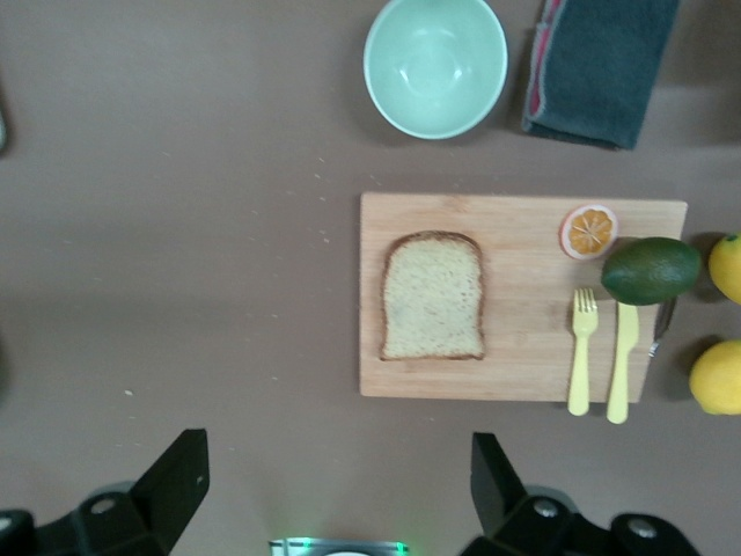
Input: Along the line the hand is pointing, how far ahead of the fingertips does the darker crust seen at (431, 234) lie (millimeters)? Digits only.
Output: 303
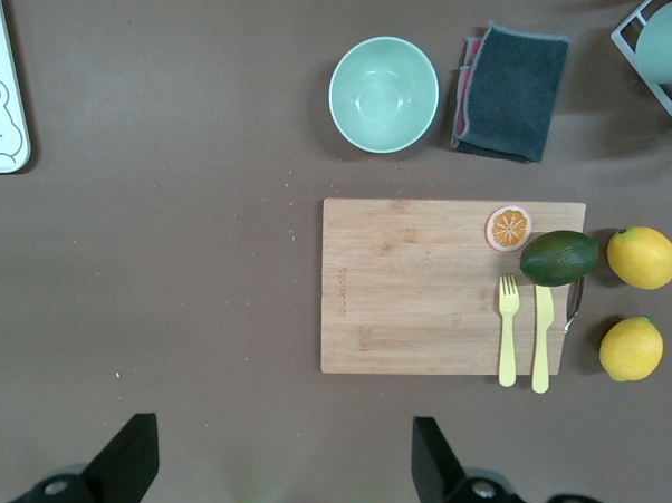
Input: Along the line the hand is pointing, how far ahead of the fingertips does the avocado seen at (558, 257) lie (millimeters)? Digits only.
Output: 333
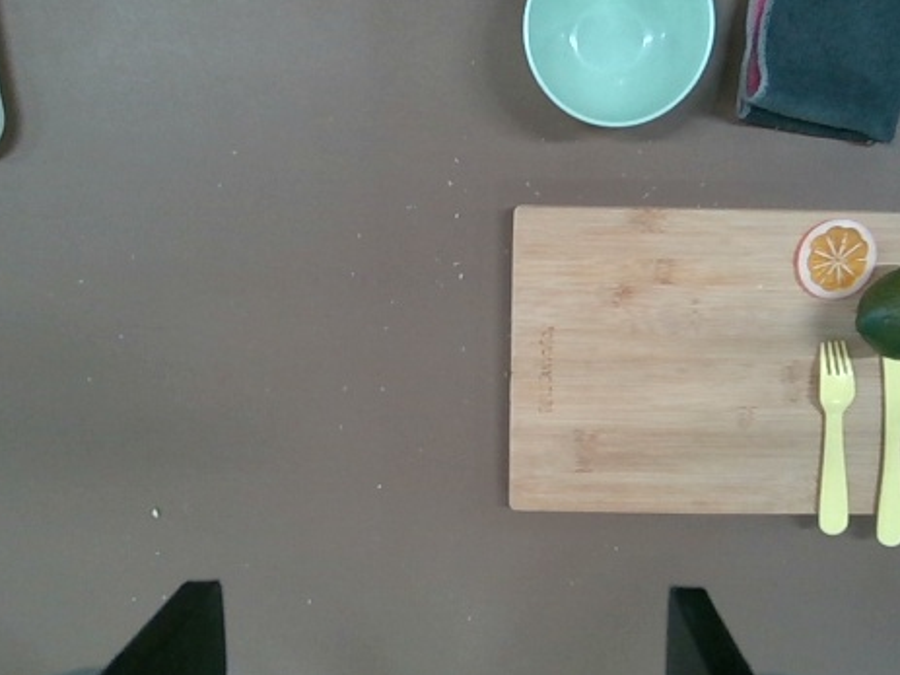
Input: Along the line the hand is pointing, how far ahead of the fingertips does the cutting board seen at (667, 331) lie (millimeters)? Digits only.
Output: 395
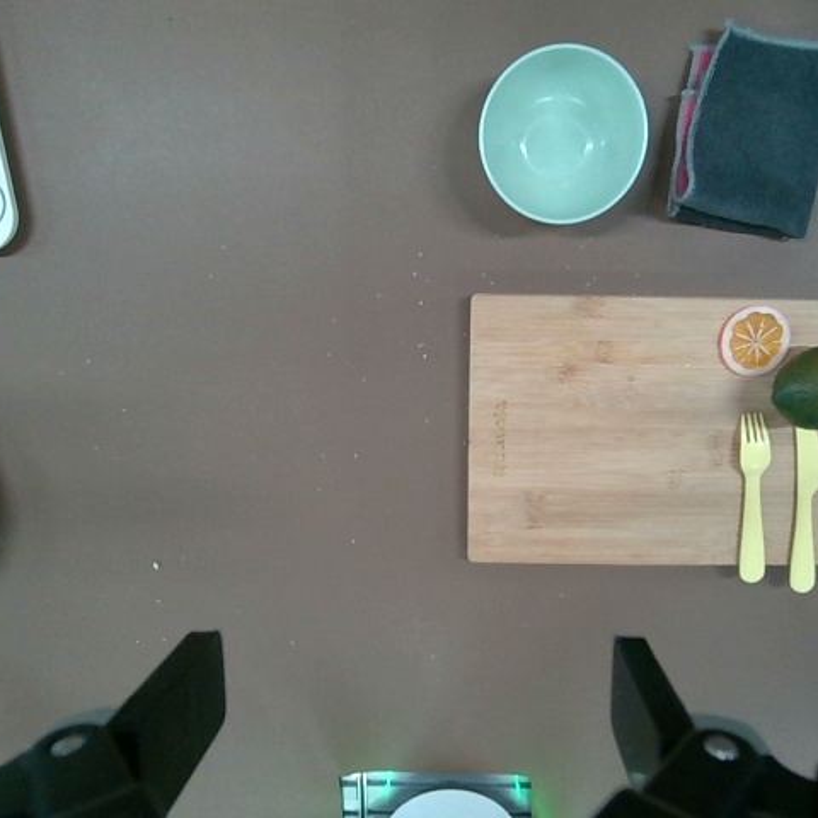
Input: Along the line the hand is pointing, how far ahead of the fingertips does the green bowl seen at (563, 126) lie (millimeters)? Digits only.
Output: 363
